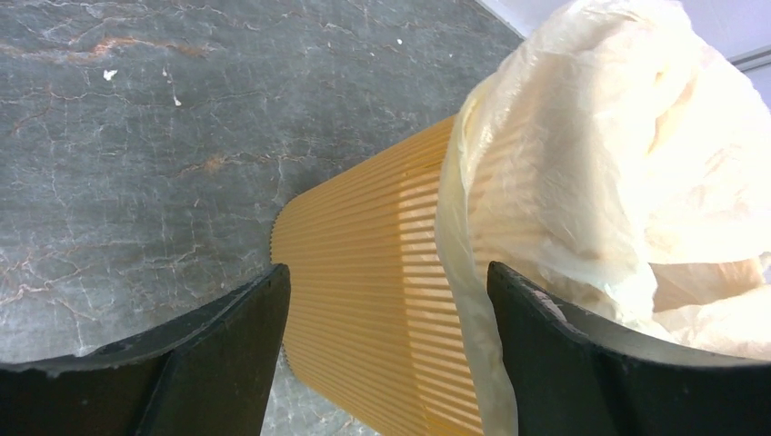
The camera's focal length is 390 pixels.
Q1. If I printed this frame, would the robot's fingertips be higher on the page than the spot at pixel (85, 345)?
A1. yes

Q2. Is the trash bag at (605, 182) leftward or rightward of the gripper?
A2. right

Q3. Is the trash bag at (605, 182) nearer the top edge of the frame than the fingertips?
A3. yes

